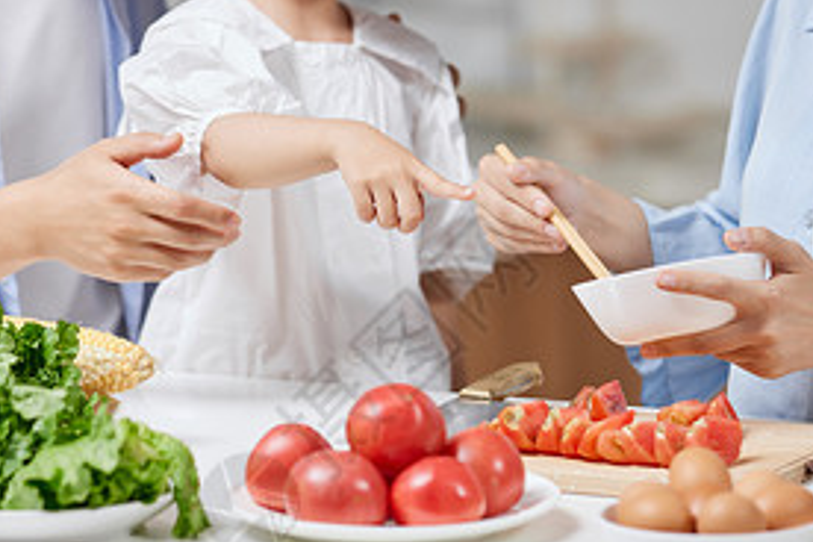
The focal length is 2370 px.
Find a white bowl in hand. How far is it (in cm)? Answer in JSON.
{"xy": [661, 307], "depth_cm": 190.3}
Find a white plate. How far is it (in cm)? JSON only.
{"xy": [366, 534], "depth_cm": 161.5}
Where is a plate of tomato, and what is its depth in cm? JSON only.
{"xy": [381, 478], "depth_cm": 165.3}
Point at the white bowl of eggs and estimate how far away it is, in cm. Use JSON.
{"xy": [711, 519], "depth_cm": 157.6}
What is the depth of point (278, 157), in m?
2.237
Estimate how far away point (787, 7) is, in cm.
231.7
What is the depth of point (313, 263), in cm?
255.3
